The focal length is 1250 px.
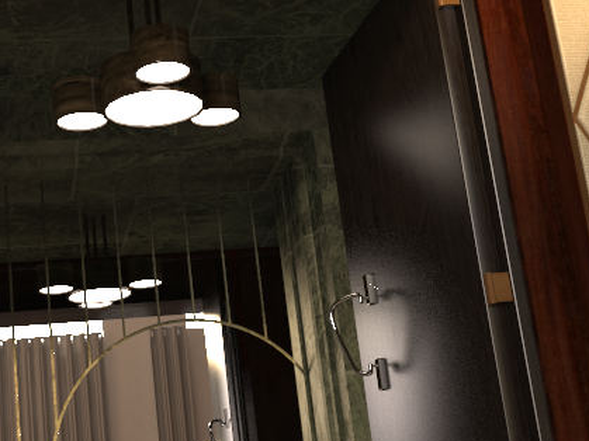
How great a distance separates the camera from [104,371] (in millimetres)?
4115

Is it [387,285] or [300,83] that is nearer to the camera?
[387,285]

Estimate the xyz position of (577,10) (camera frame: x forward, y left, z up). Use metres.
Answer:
(2.63, -0.60, 0.45)

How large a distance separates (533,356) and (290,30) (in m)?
1.56

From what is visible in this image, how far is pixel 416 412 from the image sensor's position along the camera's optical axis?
294cm

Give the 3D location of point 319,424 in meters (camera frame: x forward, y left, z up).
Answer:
(4.13, -0.08, -0.67)

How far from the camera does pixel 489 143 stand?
105 inches

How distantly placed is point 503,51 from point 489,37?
4cm

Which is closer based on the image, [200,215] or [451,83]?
[451,83]

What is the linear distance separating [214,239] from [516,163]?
73.1 inches

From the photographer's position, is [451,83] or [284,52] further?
[284,52]

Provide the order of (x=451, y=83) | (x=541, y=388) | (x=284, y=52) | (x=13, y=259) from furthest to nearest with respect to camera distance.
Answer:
1. (x=13, y=259)
2. (x=284, y=52)
3. (x=451, y=83)
4. (x=541, y=388)

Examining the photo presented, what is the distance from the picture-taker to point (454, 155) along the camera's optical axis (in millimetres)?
2695

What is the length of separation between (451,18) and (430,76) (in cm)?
14

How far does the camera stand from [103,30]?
3600 millimetres

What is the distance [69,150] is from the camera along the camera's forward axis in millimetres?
4057

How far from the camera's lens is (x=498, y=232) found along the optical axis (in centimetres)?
263

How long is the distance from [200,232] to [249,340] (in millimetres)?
413

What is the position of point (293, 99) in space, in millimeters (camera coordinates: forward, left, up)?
(4199, 5, 411)

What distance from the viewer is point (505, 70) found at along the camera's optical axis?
2704mm

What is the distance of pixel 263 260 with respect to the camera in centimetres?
434

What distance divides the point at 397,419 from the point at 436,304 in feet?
1.28

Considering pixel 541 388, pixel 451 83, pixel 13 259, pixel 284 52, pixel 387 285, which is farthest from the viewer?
pixel 13 259
